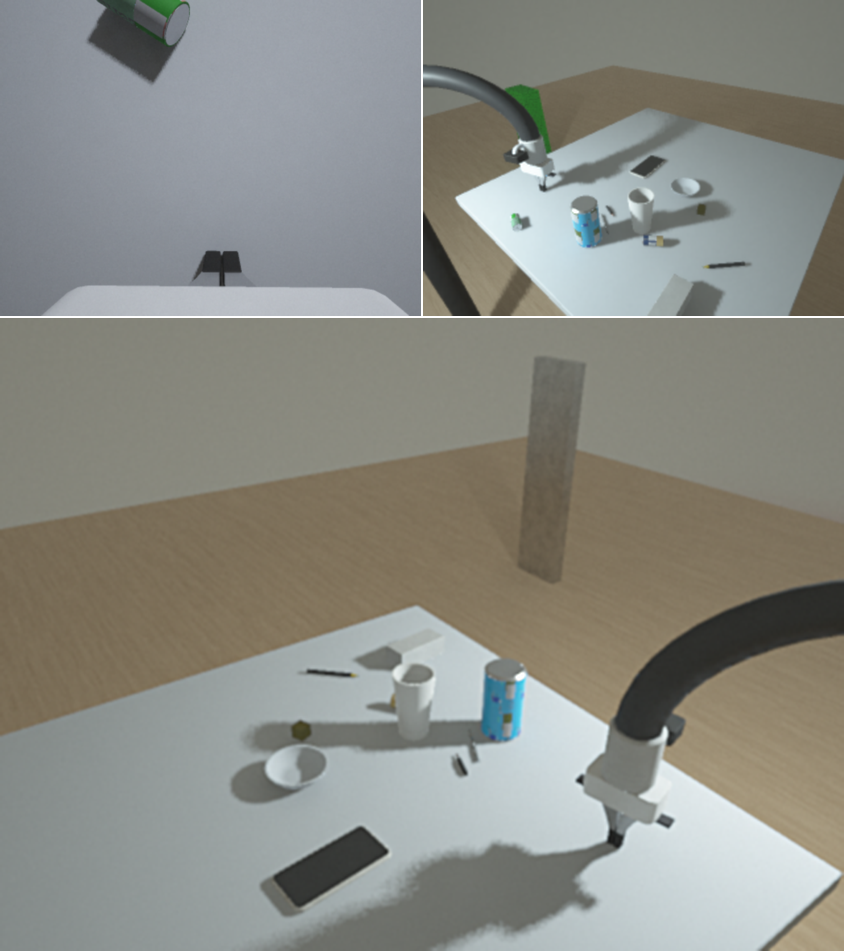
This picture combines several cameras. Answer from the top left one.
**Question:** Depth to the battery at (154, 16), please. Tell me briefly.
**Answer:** I'd estimate 5 inches.

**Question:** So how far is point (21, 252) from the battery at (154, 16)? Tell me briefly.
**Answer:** ~7 inches

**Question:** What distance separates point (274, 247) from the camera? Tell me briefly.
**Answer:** Its depth is about 6 inches.

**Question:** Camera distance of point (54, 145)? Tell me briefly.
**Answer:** It's roughly 6 inches from the lens.

